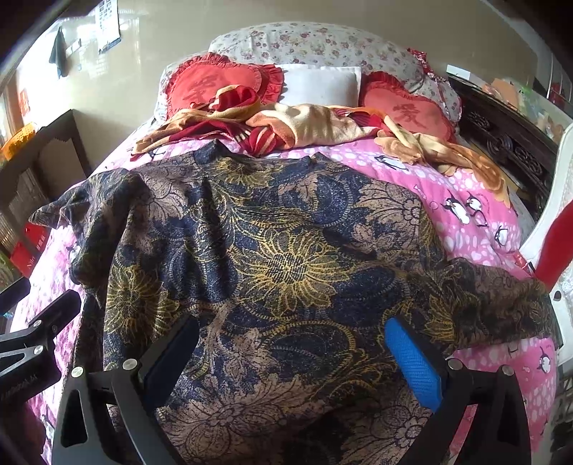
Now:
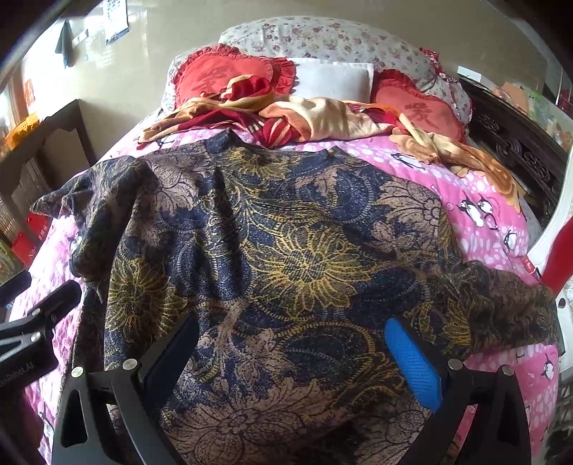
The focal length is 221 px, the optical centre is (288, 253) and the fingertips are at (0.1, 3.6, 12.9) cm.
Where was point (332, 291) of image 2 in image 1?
[313, 291]
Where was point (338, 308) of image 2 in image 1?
[320, 307]
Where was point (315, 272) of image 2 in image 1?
[296, 274]
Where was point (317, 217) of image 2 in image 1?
[298, 222]
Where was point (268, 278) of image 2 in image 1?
[253, 281]
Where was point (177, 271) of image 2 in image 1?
[169, 277]
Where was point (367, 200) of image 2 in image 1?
[347, 204]
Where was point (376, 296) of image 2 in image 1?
[355, 295]
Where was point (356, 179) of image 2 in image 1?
[336, 183]
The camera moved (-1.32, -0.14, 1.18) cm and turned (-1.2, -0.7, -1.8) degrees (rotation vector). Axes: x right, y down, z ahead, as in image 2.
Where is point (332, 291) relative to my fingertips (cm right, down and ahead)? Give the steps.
Match in image 1: (313, 291)
Lens distortion: too large to triangulate
Estimated depth: about 17.5 cm
Right of the camera = (x - centre x) * depth / focal length = (332 - 288) * 17.5 / 221 = 3.5 cm
Down from the camera = (y - centre y) * depth / focal length = (291 - 253) * 17.5 / 221 = 3.0 cm
Offset = (right, down, depth) - fingertips = (3.5, 3.0, 17.5) - (0.1, 3.6, 12.9) = (3.4, -0.6, 4.6) cm
Between the fingers? no
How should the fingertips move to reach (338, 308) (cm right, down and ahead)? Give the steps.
Match in image 1: (320, 307)
Lens distortion: too large to triangulate
Estimated depth: about 17.6 cm
Right of the camera: about 4.2 cm
Down from the camera: about 4.6 cm
Offset = (right, down, depth) - fingertips = (4.2, 4.6, 17.6) - (0.1, 3.6, 12.9) = (4.1, 1.0, 4.7) cm
Between the fingers? no
